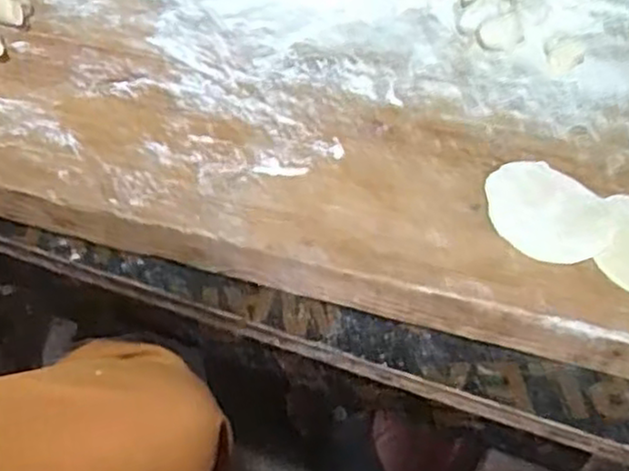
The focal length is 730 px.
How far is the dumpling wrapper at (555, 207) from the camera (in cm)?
42.5
